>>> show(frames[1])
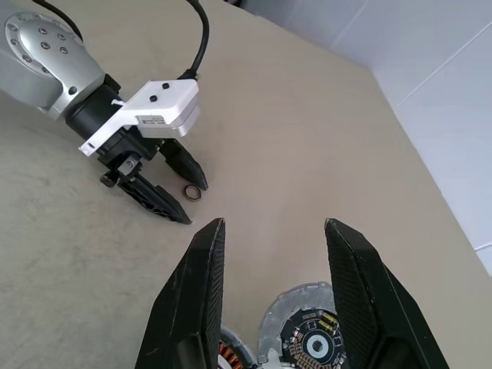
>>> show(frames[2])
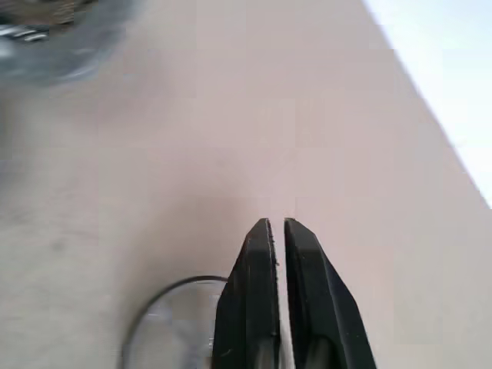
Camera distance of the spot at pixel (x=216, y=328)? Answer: about 6.5 cm
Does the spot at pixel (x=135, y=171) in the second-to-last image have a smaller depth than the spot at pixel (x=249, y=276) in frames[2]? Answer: no
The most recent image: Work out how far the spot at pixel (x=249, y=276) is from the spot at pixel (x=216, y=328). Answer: about 1.4 cm
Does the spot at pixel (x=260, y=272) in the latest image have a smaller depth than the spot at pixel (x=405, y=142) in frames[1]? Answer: yes
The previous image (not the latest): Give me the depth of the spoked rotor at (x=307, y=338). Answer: about 21.9 cm
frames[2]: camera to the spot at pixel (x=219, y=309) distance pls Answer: about 6.9 cm
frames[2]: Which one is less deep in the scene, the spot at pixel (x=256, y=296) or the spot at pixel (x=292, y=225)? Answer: the spot at pixel (x=256, y=296)
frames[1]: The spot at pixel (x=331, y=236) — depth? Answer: about 9.7 cm
